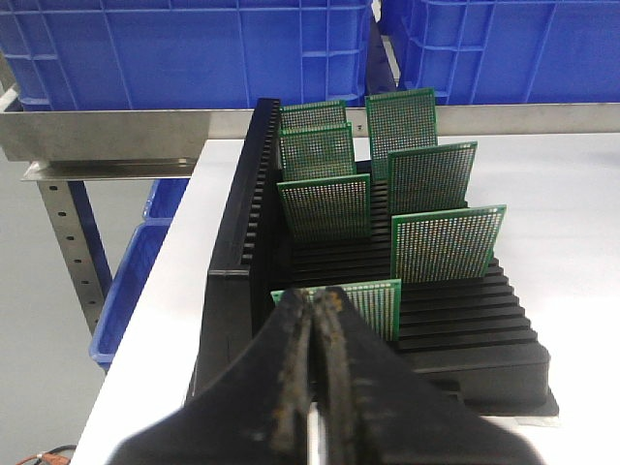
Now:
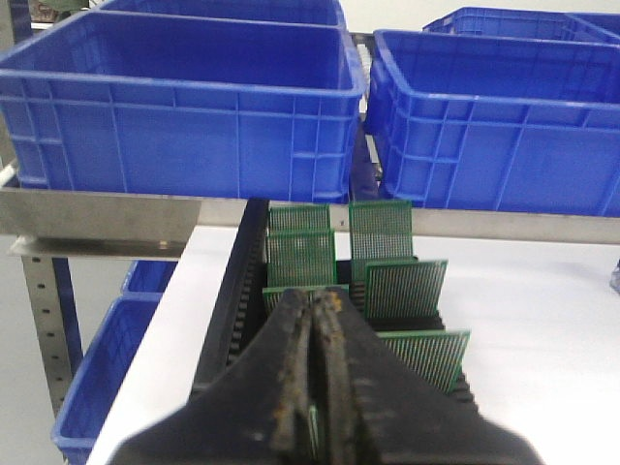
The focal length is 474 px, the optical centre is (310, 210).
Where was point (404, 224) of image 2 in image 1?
[427, 114]
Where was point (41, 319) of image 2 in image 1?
[66, 246]
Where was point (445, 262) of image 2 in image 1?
[474, 144]
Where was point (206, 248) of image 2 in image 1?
[219, 160]
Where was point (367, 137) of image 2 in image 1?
[383, 37]
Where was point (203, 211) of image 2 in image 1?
[213, 123]
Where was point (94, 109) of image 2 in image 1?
[86, 17]
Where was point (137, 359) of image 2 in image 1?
[157, 268]
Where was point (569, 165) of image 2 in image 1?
[606, 45]
